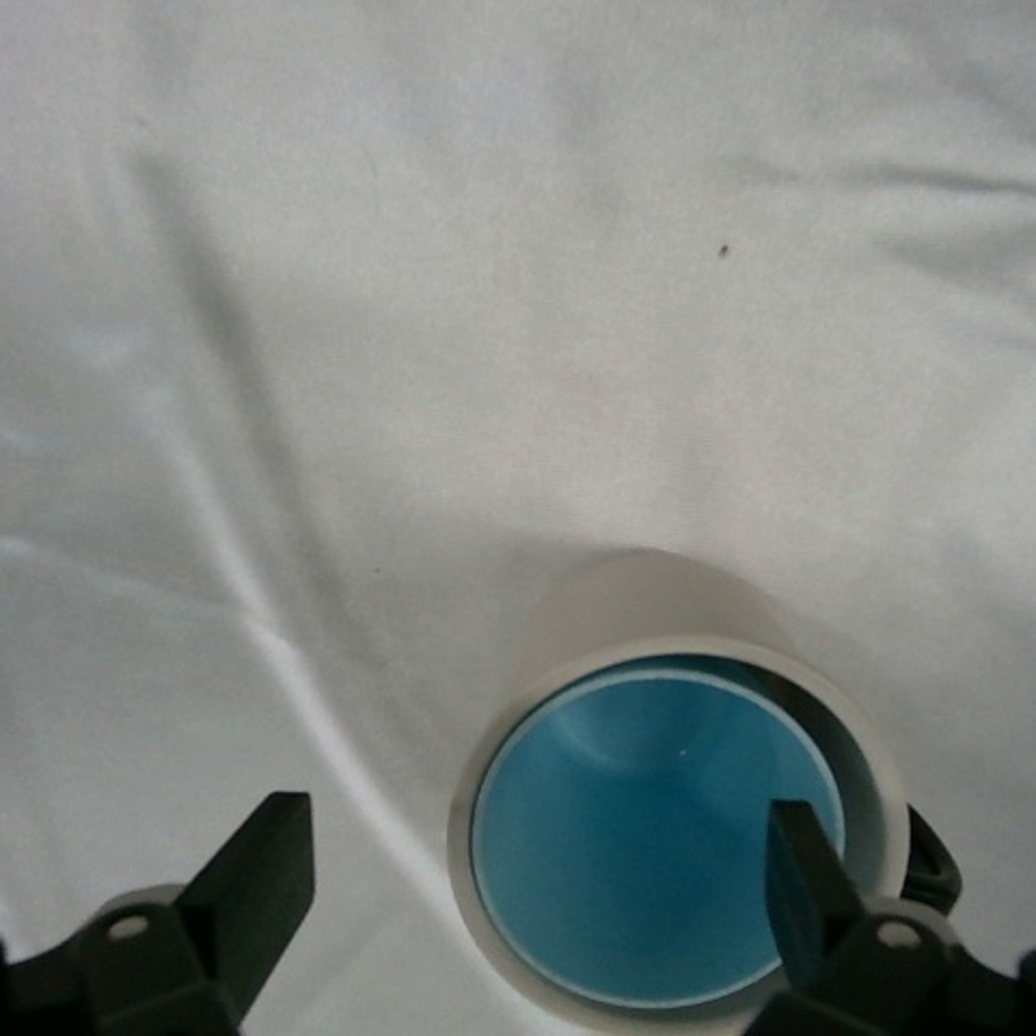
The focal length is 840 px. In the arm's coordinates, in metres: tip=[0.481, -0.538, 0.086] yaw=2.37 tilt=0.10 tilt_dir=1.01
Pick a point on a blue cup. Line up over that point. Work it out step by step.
Blue cup: pixel (626, 793)
Where the gripper would land: (553, 679)
Error right in the picture ~ 0.020 m
Error up in the picture ~ -0.028 m
Picture right, in the arm's axes = (cos(yaw), sin(yaw)) = (cos(2.37), sin(2.37)) = (-0.717, 0.697)
Picture up, in the arm's axes = (-sin(yaw), cos(yaw)) = (-0.697, -0.717)
Move = error right * picture right + error up * picture up = 0.020 * (-0.717, 0.697) + (-0.028) * (-0.697, -0.717) = (0.005, 0.034) m
New position = tip + move = (0.481, -0.538) + (0.005, 0.034) = (0.486, -0.504) m
Length of the move = sqrt(0.005**2 + 0.034**2) = 0.034 m
Lined up before moving (within 0.02 m)? 0.034 >= 0.02, so no
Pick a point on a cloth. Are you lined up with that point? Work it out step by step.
Cloth: pixel (324, 322)
Where the gripper would land: (553, 679)
Error right in the picture ~ -0.060 m
Error up in the picture ~ 0.106 m
Picture right, in the arm's axes = (cos(yaw), sin(yaw)) = (cos(2.37), sin(2.37)) = (-0.717, 0.697)
Picture up, in the arm's axes = (-sin(yaw), cos(yaw)) = (-0.697, -0.717)
Move = error right * picture right + error up * picture up = -0.060 * (-0.717, 0.697) + 0.106 * (-0.697, -0.717) = (-0.031, -0.118) m
New position = tip + move = (0.481, -0.538) + (-0.031, -0.118) = (0.450, -0.656) m
Length of the move = sqrt((-0.031)**2 + (-0.118)**2) = 0.122 m
Lined up (within 0.02 m)? 0.122 >= 0.02, so no
